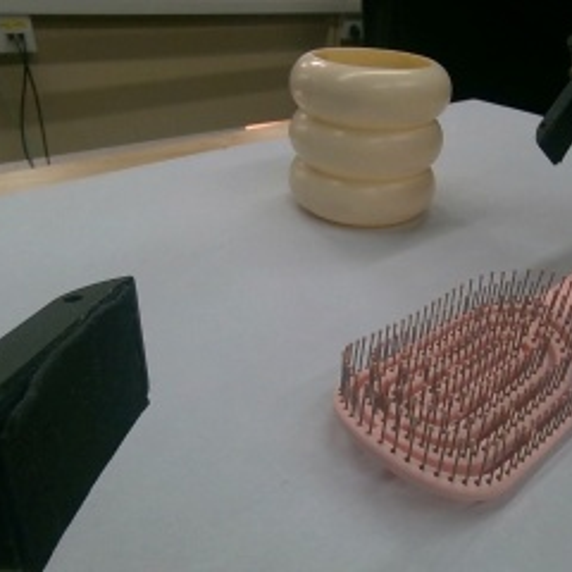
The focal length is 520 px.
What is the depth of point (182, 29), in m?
1.49
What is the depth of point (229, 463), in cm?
18.3
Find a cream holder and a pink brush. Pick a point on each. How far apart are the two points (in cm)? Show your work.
Cream holder: at (370, 91), depth ≈ 29.5 cm
Pink brush: at (463, 396), depth ≈ 19.8 cm
Gap across the image ≈ 15.7 cm
Depth gap = 29.5 - 19.8 = 9.7 cm
Total distance = √(gap across the image² + depth gap²) = √(15.7² + 9.7²) = 18.5 cm
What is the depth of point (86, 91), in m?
1.40
